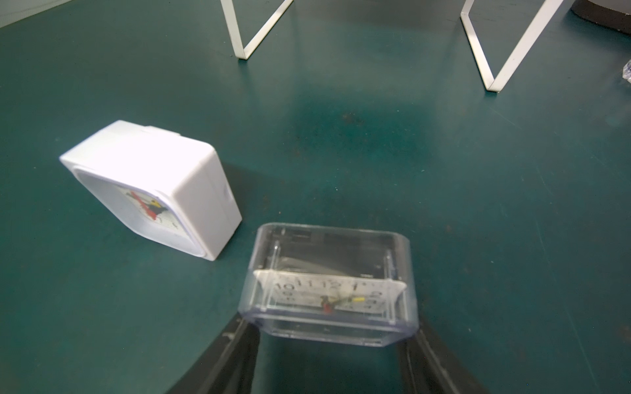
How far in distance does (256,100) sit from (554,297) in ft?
0.87

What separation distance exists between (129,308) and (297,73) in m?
0.24

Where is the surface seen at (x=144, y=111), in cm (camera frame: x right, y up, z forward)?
(-17.0, 7.3, 21.3)

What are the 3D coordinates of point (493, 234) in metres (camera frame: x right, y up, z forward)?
(0.116, -0.026, 0.148)

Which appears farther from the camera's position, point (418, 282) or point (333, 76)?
point (333, 76)

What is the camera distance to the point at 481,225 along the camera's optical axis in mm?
152

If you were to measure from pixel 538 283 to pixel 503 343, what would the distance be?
45mm

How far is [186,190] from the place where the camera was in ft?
0.33

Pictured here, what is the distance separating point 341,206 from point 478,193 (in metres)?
0.10

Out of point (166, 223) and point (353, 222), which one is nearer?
point (166, 223)

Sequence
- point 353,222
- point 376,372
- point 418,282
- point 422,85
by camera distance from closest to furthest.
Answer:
point 376,372 → point 418,282 → point 353,222 → point 422,85

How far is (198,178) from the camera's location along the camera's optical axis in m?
0.10

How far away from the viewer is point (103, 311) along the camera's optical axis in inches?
4.73

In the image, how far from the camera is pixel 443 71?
0.26 m

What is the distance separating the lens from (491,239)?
14.6 cm

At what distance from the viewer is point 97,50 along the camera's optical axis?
10.82 inches

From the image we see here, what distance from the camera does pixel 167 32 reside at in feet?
1.01

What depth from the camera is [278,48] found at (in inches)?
11.34

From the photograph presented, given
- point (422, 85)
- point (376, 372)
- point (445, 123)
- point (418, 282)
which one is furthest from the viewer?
point (422, 85)

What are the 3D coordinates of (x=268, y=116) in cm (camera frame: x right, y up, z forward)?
(-4.9, 6.8, 21.2)

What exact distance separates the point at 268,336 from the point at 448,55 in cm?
34.7

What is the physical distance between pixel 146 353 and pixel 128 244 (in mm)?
64

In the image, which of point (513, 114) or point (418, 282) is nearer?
point (418, 282)
